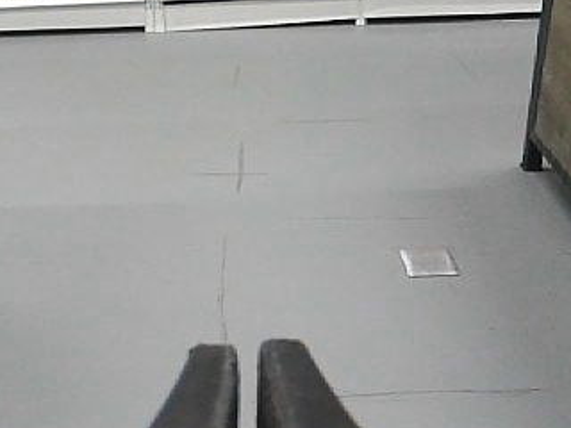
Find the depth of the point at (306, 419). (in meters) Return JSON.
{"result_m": 0.10}
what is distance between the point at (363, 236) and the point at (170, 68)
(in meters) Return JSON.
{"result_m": 1.55}
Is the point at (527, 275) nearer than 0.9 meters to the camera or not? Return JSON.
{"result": false}
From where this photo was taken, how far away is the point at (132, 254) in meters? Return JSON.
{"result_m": 2.11}
